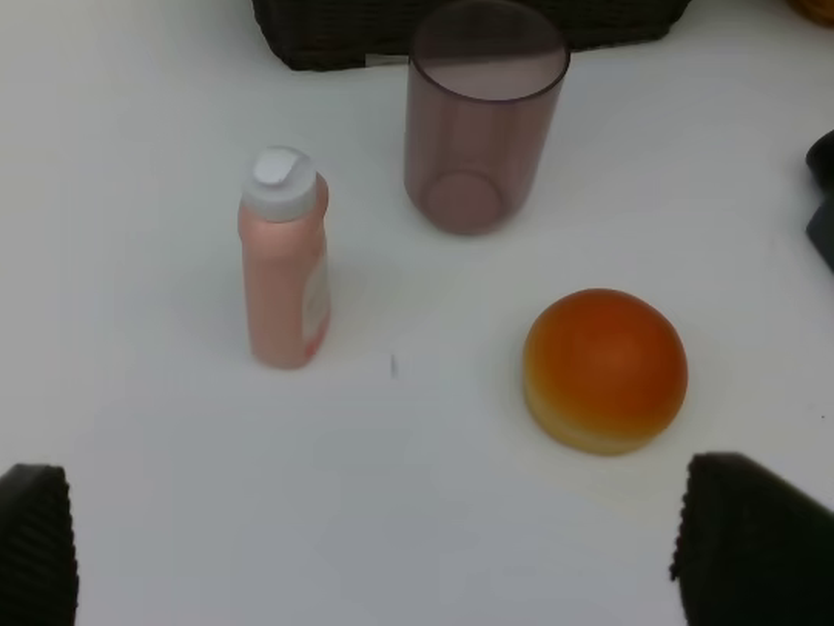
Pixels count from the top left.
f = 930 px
If objects in the photo were listed from top to bottom, which of the fruit near (x=606, y=370) or the pink bottle near (x=284, y=264) would come earlier?

the pink bottle

If the cup near (x=484, y=116) started tipping sideways toward the pink bottle near (x=284, y=264), which side of the cup near (x=484, y=116), left or right as the camera sees it, would need a brace?

left

In the camera's view, shifting the gripper which way, right or left, would widen the sideways gap to the fruit near (x=606, y=370)?

left

Reading the picture like a line of English text, which of the cup near (x=484, y=116) or the pink bottle near (x=284, y=264) would you reach first?

the pink bottle

With y growing downward, would a filter keeping objects whose y is smaller than the y of the cup near (x=484, y=116) keep the fruit near (x=606, y=370)?

no

